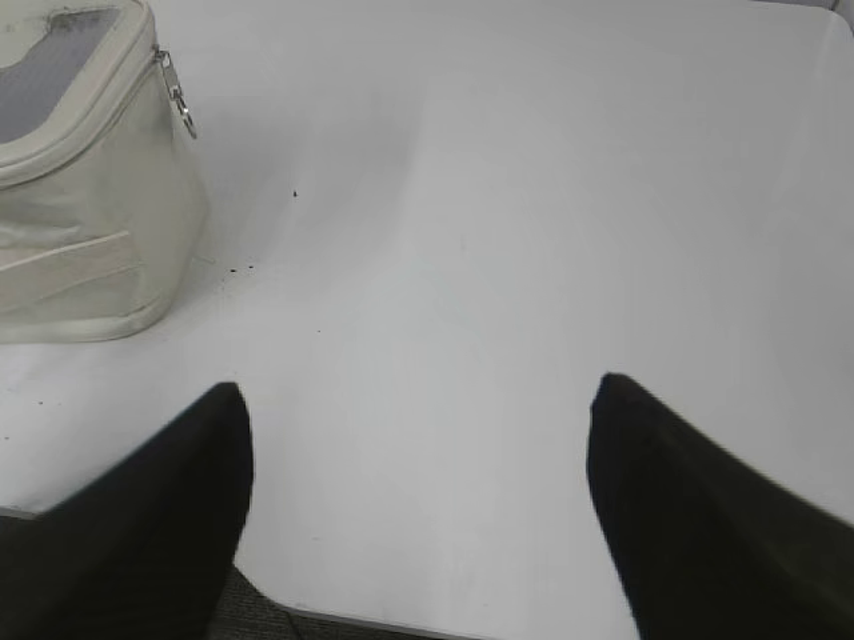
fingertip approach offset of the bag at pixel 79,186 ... 19.8 centimetres
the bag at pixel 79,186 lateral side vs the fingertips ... Left
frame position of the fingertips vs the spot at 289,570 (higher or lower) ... Higher
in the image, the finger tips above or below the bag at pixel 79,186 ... Below
